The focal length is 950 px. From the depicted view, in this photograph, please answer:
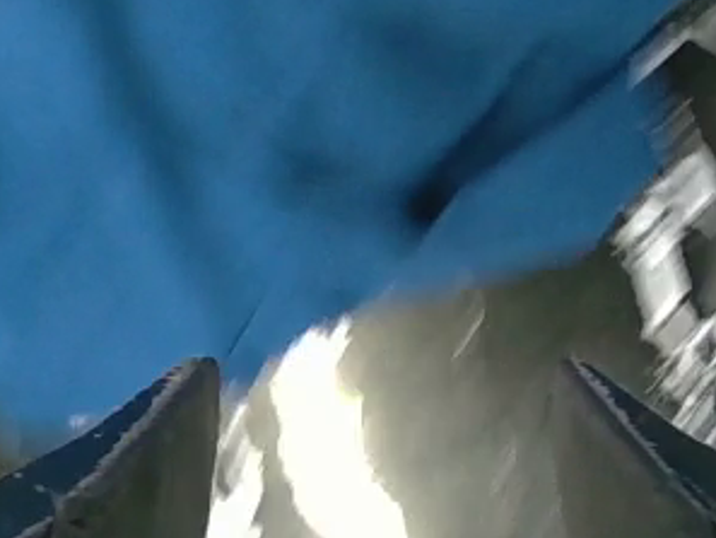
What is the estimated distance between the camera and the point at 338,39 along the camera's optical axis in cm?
25.5

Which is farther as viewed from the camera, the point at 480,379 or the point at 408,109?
the point at 480,379

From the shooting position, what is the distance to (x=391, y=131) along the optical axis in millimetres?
263

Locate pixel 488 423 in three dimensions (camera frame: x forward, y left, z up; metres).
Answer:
(0.290, -0.040, -0.047)

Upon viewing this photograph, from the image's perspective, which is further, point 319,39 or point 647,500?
point 319,39

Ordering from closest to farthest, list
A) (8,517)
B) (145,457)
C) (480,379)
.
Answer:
(8,517) → (145,457) → (480,379)

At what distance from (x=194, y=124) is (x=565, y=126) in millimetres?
106

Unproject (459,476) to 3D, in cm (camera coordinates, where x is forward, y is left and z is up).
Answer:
(29.5, -3.2, -6.5)

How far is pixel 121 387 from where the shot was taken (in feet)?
0.94

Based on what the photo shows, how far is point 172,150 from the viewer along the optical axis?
0.28m

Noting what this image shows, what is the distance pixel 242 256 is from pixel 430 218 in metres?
0.06

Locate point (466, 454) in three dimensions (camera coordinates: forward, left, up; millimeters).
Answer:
(293, -34, -58)

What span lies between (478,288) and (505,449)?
5.1 cm

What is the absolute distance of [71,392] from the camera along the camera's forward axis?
0.30 m

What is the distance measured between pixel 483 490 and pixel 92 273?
138 millimetres

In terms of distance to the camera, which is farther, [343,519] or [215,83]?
[343,519]

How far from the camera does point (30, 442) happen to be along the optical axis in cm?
33.0

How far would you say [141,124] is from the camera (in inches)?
10.86

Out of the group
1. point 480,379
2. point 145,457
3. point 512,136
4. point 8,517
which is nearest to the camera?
point 8,517

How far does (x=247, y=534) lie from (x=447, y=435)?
78mm

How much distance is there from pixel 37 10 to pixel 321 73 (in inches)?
3.41

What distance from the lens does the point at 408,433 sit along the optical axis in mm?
297

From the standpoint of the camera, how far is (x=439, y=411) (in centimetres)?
29.4
